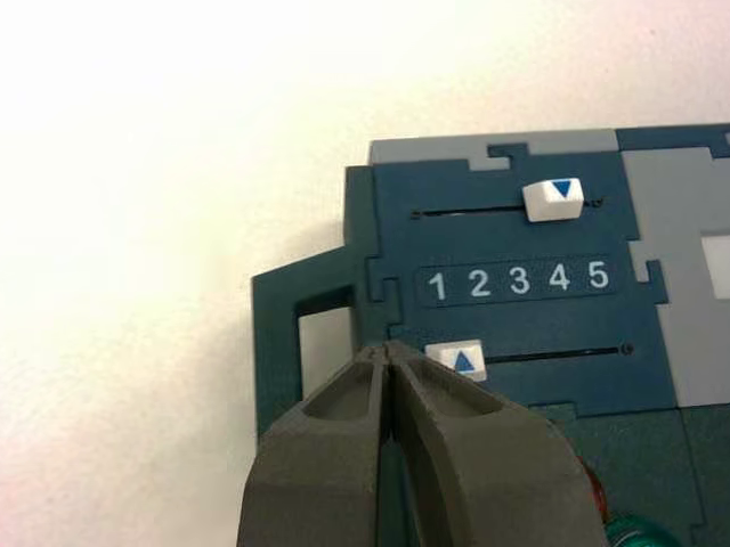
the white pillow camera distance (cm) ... not in this picture
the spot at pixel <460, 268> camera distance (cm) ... 18.0
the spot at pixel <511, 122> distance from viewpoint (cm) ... 29.7
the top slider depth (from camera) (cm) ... 17.3
